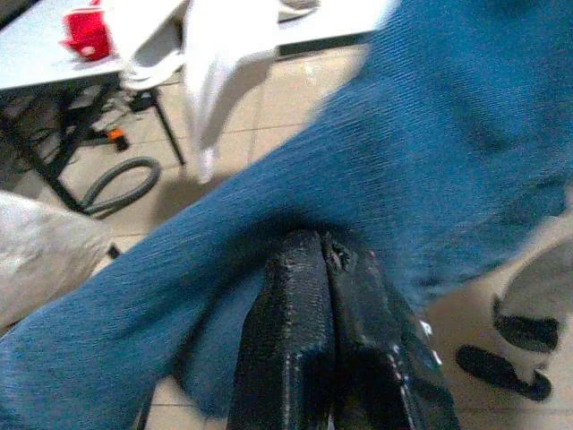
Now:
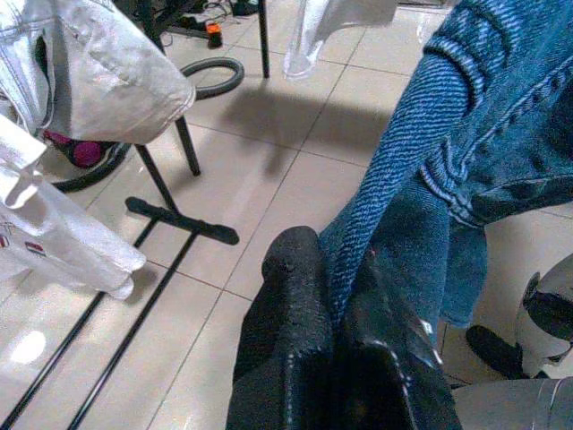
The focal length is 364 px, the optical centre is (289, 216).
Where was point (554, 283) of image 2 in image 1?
[513, 304]
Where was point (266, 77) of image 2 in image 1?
[182, 164]
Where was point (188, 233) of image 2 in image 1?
hidden
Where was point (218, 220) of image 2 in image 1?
hidden
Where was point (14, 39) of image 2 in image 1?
out of view
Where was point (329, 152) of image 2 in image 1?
hidden
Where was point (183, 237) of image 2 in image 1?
hidden
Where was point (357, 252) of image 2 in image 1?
on the gripper
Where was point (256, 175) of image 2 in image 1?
hidden
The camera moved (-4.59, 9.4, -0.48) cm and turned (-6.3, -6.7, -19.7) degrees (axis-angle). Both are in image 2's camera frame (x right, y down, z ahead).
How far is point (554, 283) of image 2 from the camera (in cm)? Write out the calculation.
In image 1: (513, 304)
Lens distortion: small
Corrected for the turn = (513, 304) rotated by (6.3, 6.7, 19.7) degrees = (527, 348)
Parallax in y = 348 - 283 = 65 px
Pixels from centre = 348 - 216 = 132 px
Depth = (focal length * move down - pixels from centre * move ahead) / parallax = (364 * 9.4 - 132 * (-0.48)) / 65 = (3421.6 - (-63.36)) / 65 = 3484.96 / 65 = 53.6 cm
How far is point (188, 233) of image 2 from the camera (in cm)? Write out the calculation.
In image 1: hidden, so can't triangulate
Depth by eye ≈ 104.4 cm
